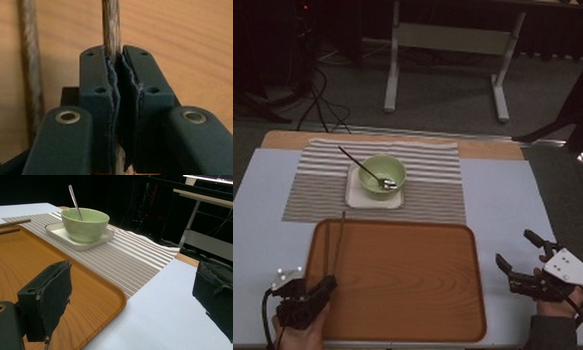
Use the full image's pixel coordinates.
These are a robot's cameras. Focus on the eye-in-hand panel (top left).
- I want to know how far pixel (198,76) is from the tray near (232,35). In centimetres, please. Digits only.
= 6.5
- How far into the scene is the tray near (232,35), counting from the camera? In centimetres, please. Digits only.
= 22.3
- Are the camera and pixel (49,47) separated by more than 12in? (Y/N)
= N
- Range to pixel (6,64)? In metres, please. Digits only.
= 0.112
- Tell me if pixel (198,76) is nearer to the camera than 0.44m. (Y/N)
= Y
